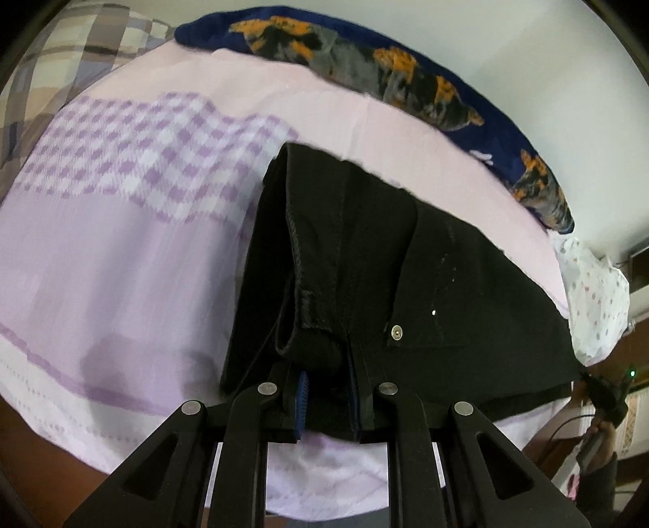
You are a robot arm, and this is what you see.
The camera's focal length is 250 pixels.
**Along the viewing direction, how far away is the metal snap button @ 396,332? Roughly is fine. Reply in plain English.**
Close to 6 in.

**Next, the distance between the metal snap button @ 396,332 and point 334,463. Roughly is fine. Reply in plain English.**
~4 in

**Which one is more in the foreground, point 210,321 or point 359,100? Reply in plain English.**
point 210,321

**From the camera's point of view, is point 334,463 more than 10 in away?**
No.

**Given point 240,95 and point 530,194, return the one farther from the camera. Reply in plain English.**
Point 530,194 is further.

